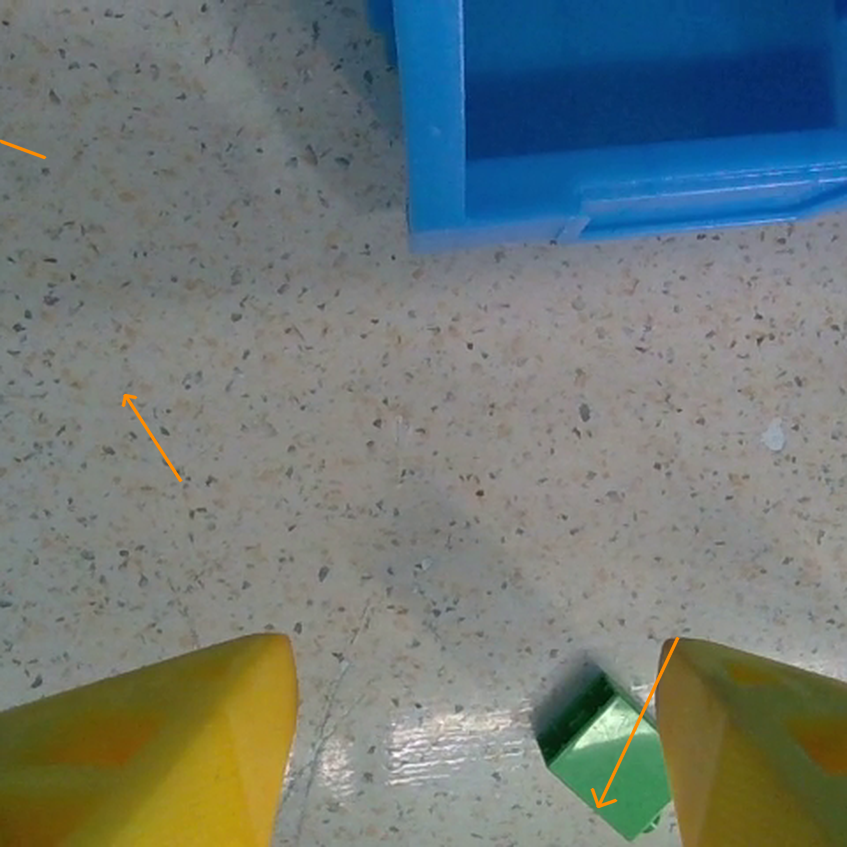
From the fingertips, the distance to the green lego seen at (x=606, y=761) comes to 14.1 cm.
